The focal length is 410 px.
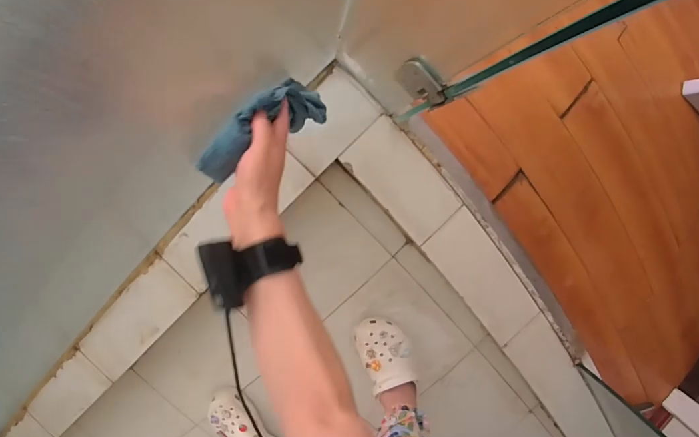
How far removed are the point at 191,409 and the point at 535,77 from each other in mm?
1066

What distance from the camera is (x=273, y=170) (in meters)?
0.419

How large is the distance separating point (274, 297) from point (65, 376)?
664mm

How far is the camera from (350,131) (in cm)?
68.9

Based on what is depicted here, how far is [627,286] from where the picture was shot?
3.055 feet

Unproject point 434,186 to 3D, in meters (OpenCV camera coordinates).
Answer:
(0.151, -0.055, 0.717)

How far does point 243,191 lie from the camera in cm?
40.3

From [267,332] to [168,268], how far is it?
1.308 ft

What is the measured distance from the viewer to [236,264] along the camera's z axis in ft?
1.283

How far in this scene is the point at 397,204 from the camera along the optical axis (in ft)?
2.389

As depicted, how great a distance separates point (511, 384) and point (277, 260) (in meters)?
0.746

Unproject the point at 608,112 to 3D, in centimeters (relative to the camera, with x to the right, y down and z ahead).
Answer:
(66.3, -25.3, 85.6)

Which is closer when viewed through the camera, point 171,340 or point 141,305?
point 141,305

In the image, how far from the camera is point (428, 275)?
80.5 cm

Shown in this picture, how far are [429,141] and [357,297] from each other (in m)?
0.332

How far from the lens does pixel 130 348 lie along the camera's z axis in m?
0.699

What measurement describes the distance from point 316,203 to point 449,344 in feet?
1.378

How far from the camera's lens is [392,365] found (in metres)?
0.767

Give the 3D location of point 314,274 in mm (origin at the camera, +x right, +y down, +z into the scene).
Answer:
(-67, 107, 786)

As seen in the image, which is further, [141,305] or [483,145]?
[483,145]
